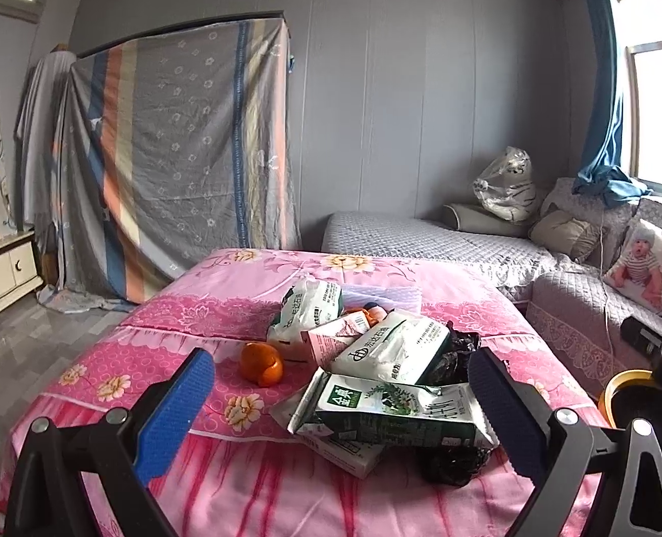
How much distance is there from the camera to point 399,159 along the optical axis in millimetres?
2015

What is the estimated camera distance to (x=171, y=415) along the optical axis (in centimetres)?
7.8

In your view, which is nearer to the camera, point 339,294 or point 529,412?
point 529,412

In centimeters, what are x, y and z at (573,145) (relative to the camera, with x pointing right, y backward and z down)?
(200.8, -189.2, -101.4)

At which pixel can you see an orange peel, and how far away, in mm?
(261, 363), 353 mm

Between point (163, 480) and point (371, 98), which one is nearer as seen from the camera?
point (163, 480)

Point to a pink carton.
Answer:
(333, 339)

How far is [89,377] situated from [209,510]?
0.867 feet

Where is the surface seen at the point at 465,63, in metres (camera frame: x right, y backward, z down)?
(0.958, -1.767, -1.481)

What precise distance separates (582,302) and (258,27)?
1.94 m

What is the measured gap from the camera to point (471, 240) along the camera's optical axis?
1.62 m

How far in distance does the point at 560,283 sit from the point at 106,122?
251.0 centimetres

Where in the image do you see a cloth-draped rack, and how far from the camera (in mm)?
[174,158], 1481 mm

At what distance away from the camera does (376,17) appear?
5.442 ft

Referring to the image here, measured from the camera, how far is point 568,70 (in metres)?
1.70

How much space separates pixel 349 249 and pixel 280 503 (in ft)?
3.83

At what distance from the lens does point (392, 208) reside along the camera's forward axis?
213.1cm

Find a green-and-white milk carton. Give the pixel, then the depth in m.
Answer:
(394, 411), 0.243 m

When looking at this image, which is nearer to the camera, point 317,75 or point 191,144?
point 191,144

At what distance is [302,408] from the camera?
25.9cm

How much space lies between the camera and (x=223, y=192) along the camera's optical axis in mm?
1552
